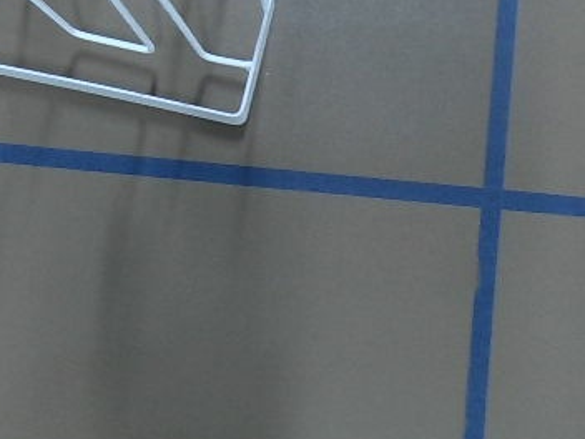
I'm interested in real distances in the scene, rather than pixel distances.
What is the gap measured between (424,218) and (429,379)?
7.8 cm

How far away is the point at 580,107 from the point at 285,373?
0.196 m

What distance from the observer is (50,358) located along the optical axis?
0.376m

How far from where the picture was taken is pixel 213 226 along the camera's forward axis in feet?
1.246

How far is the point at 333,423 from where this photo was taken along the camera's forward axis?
0.364 metres

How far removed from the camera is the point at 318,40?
0.389 meters

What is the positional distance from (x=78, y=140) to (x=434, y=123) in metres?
0.177

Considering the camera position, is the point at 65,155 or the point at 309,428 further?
the point at 65,155

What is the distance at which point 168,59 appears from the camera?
1.285ft

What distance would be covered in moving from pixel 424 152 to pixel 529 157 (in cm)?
5.1

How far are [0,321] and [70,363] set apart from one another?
1.59 inches

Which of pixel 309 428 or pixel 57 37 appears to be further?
pixel 57 37

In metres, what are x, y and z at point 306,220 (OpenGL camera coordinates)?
(0.007, 0.000, -0.378)

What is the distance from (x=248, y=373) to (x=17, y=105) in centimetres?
17.7

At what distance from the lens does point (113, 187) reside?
1.264ft

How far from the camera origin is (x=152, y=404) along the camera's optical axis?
1.214 ft

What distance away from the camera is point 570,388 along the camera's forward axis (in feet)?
1.180

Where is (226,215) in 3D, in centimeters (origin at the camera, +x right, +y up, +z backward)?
(-3.2, 0.2, -38.0)

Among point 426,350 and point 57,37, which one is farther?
point 57,37

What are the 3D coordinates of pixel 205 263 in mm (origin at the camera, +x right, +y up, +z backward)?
(-43, -22, -378)

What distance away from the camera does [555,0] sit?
0.385 m
